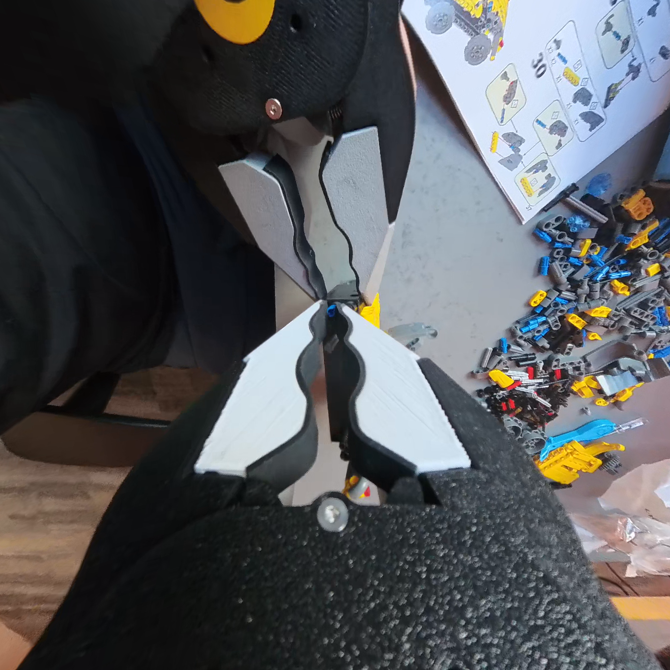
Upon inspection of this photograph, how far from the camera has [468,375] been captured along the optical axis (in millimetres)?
310

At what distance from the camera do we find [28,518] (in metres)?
1.559

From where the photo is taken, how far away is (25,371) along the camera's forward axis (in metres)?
0.227

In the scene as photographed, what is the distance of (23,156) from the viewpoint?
7.74 inches

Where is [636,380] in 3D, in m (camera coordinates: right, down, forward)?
(0.324, 0.049, 0.302)

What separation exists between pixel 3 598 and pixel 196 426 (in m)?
3.460

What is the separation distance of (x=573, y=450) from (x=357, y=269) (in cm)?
39.8

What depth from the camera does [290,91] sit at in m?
0.094

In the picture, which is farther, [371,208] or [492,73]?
[492,73]

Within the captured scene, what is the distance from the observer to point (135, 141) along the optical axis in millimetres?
263

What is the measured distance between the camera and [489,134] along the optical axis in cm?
19.9

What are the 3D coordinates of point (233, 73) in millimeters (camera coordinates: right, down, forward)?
(-33, -86, 92)

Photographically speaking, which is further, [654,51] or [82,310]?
[82,310]

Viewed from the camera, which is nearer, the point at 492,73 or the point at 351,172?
the point at 351,172

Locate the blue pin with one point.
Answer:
(330, 310)

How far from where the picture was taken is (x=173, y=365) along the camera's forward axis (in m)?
0.405

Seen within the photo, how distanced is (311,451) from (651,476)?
0.519 metres

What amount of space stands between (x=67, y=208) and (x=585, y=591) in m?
0.334
